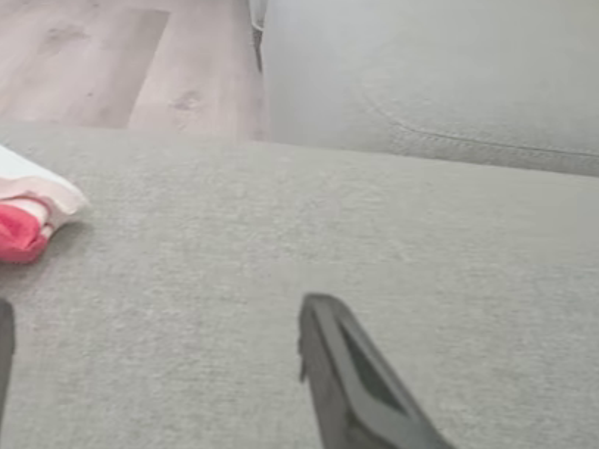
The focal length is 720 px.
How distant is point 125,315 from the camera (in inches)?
9.78

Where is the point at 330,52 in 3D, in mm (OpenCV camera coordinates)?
(33, -199, 871)

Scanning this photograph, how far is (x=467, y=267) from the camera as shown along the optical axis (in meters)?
0.32

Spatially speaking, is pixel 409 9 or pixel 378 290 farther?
pixel 409 9

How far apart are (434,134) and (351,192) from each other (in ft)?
0.91

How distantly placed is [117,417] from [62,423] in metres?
0.02

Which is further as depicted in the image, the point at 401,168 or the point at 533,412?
the point at 401,168

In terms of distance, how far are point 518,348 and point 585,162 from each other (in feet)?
1.35

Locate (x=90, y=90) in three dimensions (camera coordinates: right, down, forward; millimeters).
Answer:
(-457, -297, 1554)

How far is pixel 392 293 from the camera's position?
0.29 metres

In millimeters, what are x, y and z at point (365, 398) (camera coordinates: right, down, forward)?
(8, 21, 87)

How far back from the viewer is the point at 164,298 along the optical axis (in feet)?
0.86

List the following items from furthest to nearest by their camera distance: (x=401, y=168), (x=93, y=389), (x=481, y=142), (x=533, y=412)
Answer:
(x=481, y=142) → (x=401, y=168) → (x=533, y=412) → (x=93, y=389)

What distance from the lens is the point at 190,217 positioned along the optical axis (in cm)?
32.2

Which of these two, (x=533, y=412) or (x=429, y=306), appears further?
(x=429, y=306)

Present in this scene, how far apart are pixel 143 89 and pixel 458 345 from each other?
1462 millimetres

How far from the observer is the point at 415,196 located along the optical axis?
1.263ft

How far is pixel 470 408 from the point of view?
0.782 feet

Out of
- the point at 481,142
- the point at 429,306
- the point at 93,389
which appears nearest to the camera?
the point at 93,389

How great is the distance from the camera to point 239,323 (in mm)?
255

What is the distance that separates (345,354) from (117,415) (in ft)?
0.44

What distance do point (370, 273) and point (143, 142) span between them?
6.67 inches

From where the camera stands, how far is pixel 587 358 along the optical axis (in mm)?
274
